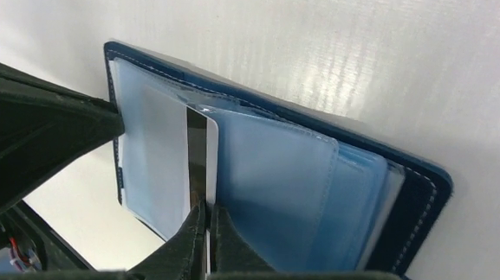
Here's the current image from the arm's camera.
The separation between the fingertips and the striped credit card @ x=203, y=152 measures 1.1in.
